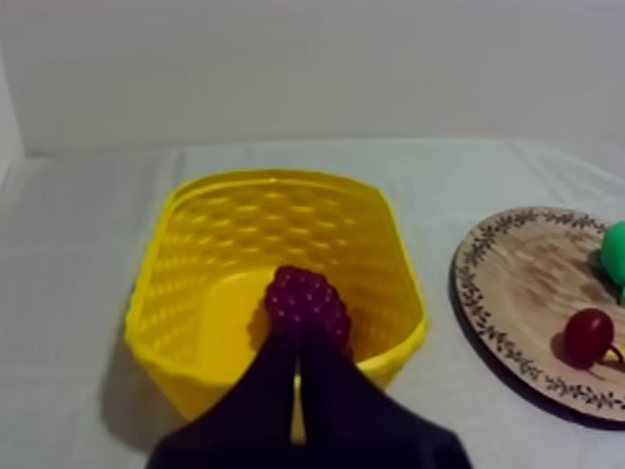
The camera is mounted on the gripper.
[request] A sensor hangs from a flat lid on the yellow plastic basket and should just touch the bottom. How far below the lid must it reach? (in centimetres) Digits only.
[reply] 11.0
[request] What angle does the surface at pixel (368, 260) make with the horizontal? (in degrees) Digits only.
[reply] 75
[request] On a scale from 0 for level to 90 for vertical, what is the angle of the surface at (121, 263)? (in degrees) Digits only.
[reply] 0
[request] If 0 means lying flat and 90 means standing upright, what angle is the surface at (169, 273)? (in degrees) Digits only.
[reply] 77
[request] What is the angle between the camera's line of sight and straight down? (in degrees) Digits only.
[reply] 52
